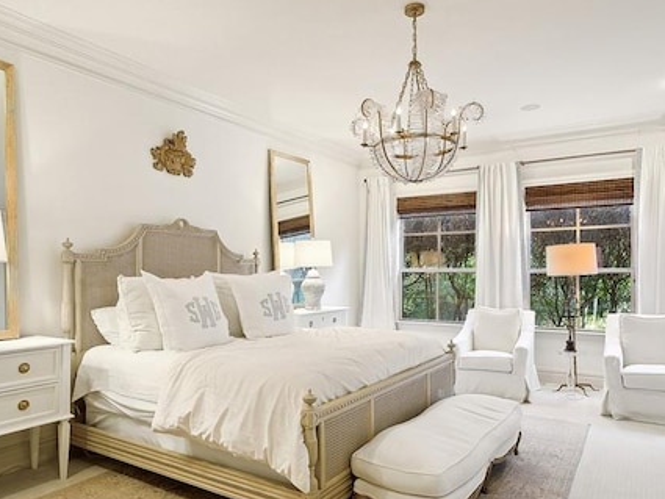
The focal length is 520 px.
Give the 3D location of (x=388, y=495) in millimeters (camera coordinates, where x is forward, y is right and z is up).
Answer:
(2295, 254, -1106)

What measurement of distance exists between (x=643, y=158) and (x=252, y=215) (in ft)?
12.9

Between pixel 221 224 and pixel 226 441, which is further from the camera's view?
pixel 221 224

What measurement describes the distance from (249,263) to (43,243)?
1.87m

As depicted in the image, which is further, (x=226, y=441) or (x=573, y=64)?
(x=573, y=64)

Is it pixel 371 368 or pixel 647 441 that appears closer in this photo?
pixel 371 368

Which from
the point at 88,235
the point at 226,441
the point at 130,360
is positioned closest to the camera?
the point at 226,441

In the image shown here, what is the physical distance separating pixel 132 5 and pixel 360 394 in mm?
2520

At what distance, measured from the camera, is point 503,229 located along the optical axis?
5721 millimetres

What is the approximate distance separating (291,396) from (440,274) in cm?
441

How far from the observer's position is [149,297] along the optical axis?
133 inches

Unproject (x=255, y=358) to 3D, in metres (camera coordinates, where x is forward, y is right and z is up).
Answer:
(2.73, -0.40, -0.58)

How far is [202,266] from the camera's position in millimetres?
4404

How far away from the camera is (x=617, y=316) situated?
4700 millimetres

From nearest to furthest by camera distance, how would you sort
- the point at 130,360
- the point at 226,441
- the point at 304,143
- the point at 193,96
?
the point at 226,441 → the point at 130,360 → the point at 193,96 → the point at 304,143

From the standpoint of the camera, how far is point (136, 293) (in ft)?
11.0

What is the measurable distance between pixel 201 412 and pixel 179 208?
218 centimetres

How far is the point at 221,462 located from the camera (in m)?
2.62

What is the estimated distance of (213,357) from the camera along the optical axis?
279 centimetres

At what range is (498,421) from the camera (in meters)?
2.84

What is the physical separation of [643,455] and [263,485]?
2561mm

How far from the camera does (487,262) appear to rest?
5812mm

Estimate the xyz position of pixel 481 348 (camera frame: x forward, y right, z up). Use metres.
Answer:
(5.23, 1.52, -1.01)
